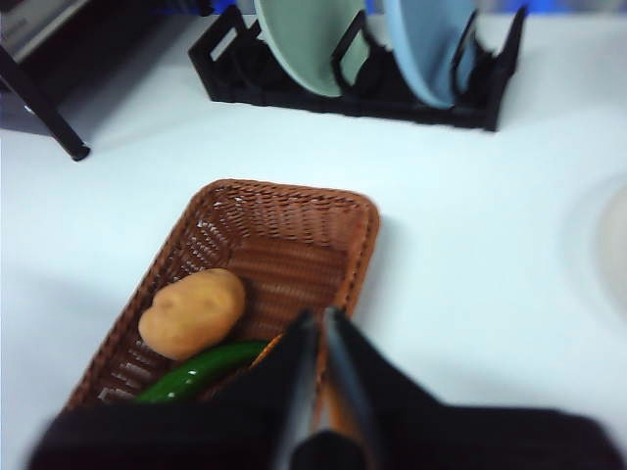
farther from viewpoint the basket at x=297, y=242 vs the tan potato ... The basket
the tan potato grip opening ... 6 cm
the tan potato at x=194, y=310 → the dark green cucumber at x=181, y=384 length ... 6 cm
